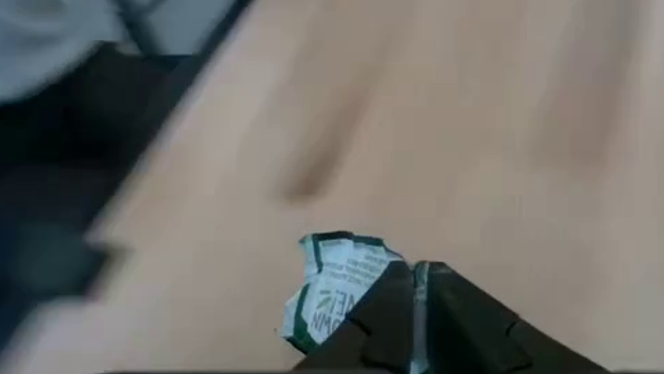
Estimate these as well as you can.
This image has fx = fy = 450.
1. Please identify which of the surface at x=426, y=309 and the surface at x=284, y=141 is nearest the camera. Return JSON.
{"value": "surface at x=426, y=309"}
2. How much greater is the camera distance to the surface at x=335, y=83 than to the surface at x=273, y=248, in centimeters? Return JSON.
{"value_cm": 3.6}
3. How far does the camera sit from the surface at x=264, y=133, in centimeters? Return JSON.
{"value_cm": 20.2}
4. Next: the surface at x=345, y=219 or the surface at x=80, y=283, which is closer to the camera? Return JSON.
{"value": "surface at x=345, y=219"}
